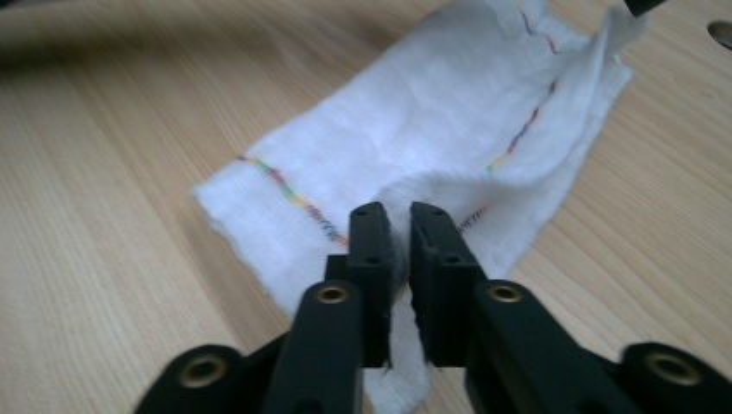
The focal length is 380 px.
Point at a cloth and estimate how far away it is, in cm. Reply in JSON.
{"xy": [458, 130], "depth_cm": 20.3}
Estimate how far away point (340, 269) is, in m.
0.085
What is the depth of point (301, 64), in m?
0.236
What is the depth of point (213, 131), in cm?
20.1
